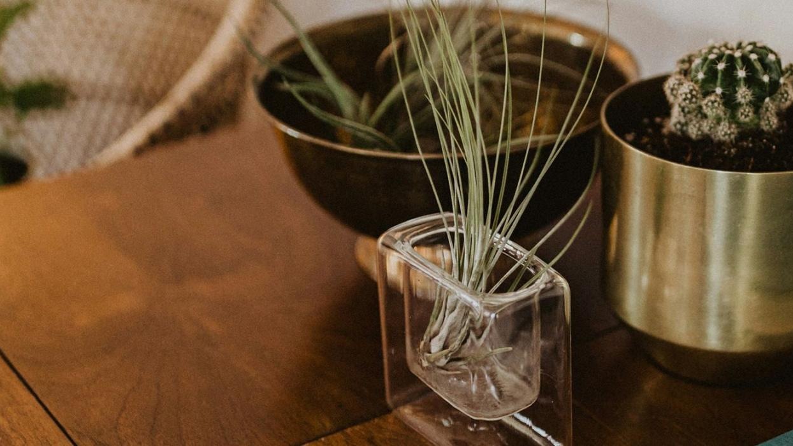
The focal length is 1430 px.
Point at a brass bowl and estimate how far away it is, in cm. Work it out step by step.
Location: (403, 176)
Opposite edges: (279, 137), (633, 76)
Size in the image = √((633 − 279)² + (137 − 76)²) = 359 px
Real size ≈ 19.6 cm
Depth = focal length × real size / size in the image = 1430 × 19.6 / 359 = 78.1 cm
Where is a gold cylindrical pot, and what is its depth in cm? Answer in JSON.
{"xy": [731, 244], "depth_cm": 66.3}
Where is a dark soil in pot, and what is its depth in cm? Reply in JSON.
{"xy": [751, 147], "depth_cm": 68.5}
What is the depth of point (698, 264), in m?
0.674
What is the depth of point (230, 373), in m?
0.750
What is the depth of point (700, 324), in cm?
69.0
